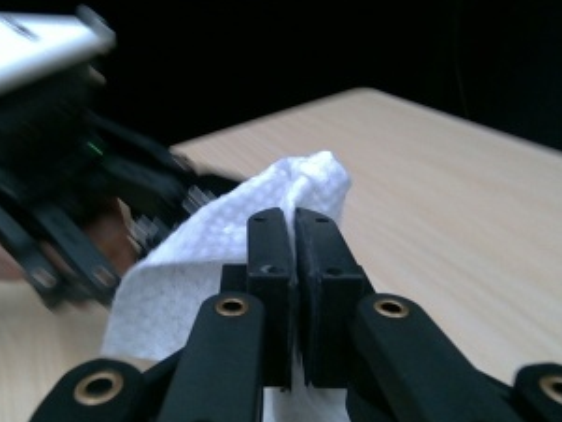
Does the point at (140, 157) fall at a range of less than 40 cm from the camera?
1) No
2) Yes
2) Yes
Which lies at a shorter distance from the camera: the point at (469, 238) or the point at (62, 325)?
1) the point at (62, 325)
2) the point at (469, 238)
1) the point at (62, 325)
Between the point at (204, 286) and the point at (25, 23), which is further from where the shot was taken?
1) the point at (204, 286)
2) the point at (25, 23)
2) the point at (25, 23)
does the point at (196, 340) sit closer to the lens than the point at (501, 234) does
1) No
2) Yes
2) Yes
